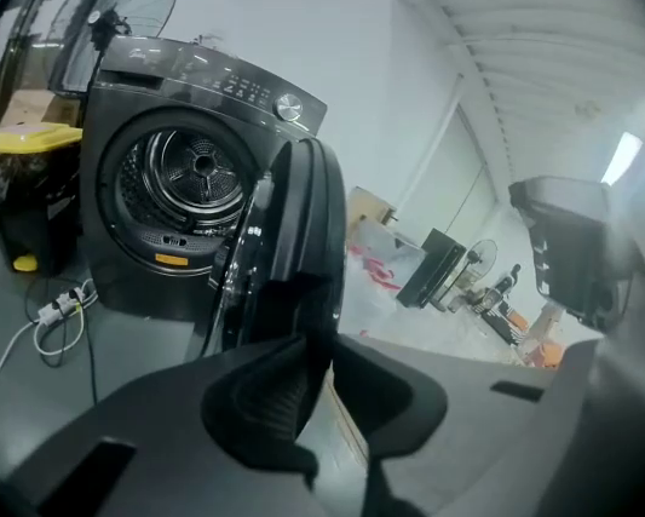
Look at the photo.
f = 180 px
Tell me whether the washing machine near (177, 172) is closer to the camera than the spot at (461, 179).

yes

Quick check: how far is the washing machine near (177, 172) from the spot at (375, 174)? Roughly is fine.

1.5 meters

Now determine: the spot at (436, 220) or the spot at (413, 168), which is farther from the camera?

the spot at (436, 220)

